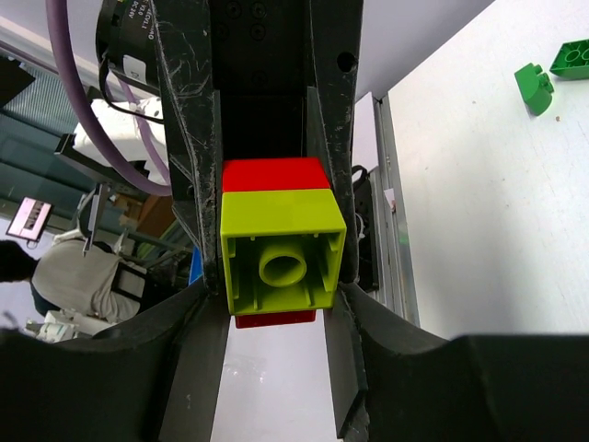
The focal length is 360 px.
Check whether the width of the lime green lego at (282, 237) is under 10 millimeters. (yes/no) No.
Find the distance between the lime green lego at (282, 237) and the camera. The camera is 100 millimeters from the lime green lego at (282, 237).
